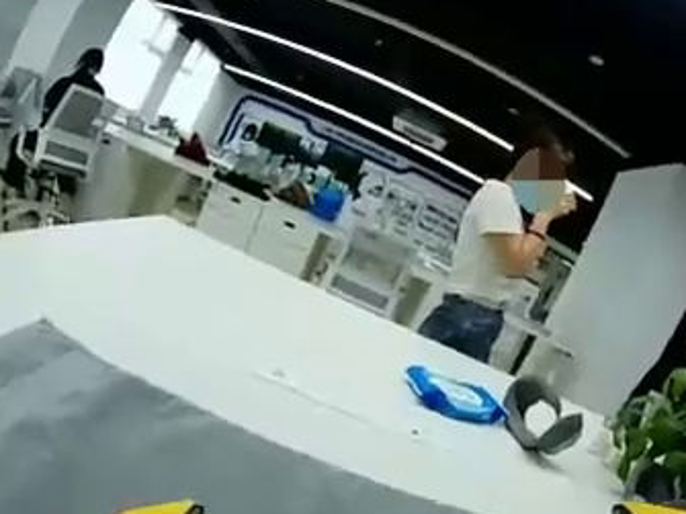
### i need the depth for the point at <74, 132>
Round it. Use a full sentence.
In camera coordinates, the point at <74, 132> has a depth of 2.5 m.

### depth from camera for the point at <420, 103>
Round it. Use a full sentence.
From where the picture was taken, the point at <420, 103> is about 5.1 m away.

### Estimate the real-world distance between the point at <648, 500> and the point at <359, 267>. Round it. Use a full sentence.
The point at <648, 500> and the point at <359, 267> are 2.5 m apart.

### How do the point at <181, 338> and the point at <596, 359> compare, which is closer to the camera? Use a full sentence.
Comparing the point at <181, 338> with the point at <596, 359>, the nearer to the camera is the point at <181, 338>.

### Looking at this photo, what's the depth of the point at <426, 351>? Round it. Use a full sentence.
The point at <426, 351> lies at roughly 1.0 m from the camera.

